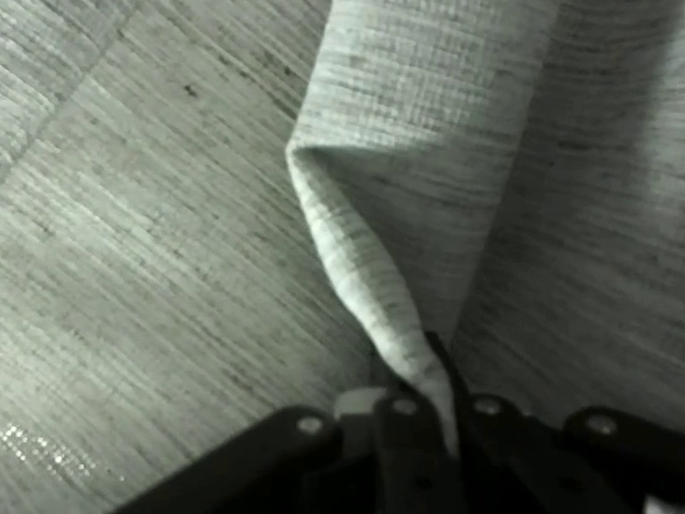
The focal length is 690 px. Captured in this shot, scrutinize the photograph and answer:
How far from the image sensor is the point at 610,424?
123 mm

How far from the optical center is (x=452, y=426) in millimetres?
127

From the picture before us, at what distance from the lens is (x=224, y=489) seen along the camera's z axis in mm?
100

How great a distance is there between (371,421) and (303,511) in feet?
0.07

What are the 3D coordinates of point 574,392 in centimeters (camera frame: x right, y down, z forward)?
(5.6, 3.3, 17.3)

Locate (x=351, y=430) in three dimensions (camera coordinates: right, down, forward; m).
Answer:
(0.002, 0.032, 0.127)

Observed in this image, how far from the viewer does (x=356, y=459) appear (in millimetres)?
120

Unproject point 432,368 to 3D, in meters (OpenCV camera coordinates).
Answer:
(0.018, 0.023, 0.145)

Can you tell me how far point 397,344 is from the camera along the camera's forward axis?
0.15 m

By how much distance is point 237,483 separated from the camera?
10.2cm

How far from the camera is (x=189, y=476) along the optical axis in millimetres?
103

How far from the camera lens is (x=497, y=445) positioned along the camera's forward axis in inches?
4.57

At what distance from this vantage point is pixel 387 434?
0.388 ft
